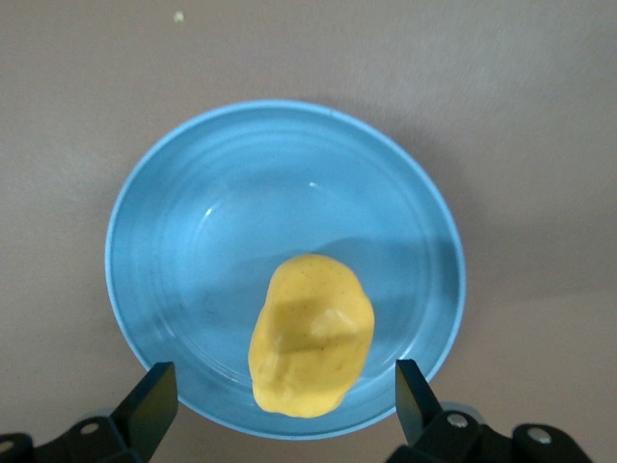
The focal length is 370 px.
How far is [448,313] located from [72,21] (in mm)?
257

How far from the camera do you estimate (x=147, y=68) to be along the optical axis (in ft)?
0.666

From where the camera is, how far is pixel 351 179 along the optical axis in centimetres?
20.1

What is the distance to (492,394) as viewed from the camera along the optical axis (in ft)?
0.769

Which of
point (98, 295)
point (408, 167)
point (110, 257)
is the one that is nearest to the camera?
point (408, 167)

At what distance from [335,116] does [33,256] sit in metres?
0.217

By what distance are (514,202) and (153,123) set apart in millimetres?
205

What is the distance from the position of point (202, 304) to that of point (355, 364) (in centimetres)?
10.2

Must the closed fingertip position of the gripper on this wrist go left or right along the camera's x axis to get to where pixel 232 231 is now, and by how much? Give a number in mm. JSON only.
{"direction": "left", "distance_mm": 35}

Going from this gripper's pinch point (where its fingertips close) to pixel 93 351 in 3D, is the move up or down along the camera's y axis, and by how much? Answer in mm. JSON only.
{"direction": "down", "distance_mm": 23}

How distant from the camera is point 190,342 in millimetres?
237

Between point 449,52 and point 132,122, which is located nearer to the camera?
point 449,52

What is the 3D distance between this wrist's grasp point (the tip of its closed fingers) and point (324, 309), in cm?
3.7

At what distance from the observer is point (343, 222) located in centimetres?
21.1

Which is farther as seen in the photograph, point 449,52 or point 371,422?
point 371,422

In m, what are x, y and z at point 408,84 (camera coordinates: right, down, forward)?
(0.050, -0.076, 0.191)

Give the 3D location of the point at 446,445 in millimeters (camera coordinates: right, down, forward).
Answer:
(35, 54, 94)

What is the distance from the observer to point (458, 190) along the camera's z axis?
20.3 centimetres

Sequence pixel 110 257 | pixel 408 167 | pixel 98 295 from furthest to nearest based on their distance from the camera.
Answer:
pixel 98 295 > pixel 110 257 > pixel 408 167

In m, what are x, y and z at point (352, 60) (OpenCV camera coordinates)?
(0.021, -0.089, 0.191)

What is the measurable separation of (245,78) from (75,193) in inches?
5.02

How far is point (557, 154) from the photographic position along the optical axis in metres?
0.192

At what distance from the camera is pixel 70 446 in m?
0.096

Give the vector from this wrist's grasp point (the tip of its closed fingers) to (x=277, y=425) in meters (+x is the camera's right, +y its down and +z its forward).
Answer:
(-0.011, 0.064, 0.074)

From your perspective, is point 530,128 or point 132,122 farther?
point 132,122

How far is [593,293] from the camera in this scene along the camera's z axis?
21.0 cm

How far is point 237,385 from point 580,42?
0.267m
